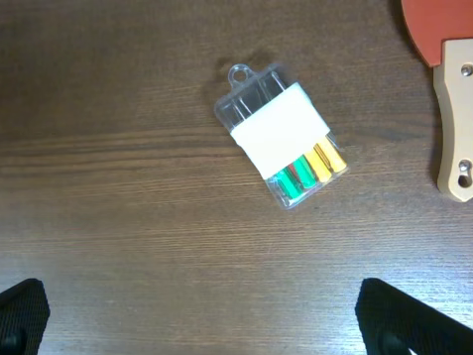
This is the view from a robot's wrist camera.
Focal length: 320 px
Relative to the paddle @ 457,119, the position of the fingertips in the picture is lower.
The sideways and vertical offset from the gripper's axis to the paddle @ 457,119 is 20.9 centimetres to the right and 0.7 centimetres up.
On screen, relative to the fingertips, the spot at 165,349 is lower.
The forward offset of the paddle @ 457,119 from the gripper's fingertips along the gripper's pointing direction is 18.4 centimetres.
